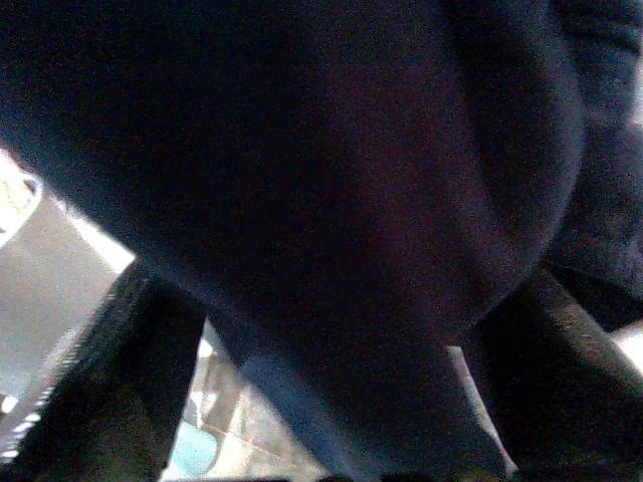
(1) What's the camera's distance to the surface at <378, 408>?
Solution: 6.5 centimetres.
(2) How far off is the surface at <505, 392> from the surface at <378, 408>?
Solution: 2.1 centimetres.
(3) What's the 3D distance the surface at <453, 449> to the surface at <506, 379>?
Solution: 1.4 centimetres.
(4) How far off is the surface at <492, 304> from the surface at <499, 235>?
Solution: 1.1 centimetres.
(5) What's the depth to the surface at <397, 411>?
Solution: 6.5 centimetres.
